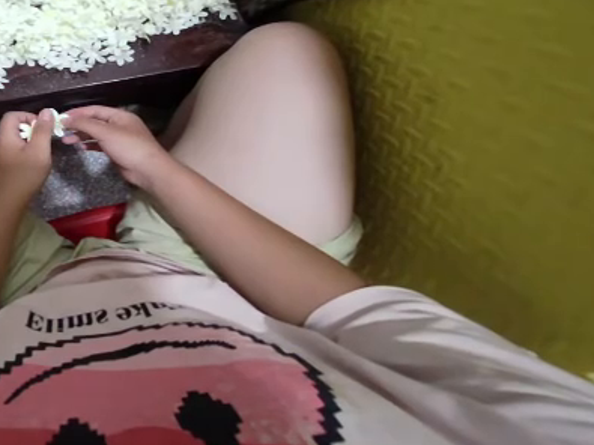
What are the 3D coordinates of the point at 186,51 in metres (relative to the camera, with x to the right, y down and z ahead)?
(-0.108, -0.260, 0.532)

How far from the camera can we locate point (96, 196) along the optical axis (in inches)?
31.72

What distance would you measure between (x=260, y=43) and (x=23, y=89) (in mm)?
266

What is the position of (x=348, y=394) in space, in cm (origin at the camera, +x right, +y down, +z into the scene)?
(1.5, 9.3, 26.1)

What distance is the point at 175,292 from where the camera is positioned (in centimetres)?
36.9

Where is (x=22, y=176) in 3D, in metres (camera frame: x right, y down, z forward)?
(-0.213, -0.040, 0.354)

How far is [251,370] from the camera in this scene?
274mm

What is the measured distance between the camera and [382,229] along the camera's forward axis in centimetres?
57.4

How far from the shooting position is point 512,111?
371mm

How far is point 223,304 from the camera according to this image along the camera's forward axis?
1.231ft

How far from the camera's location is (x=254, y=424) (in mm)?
236

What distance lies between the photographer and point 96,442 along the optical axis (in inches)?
8.67

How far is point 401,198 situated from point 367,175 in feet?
0.18

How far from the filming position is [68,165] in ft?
2.59
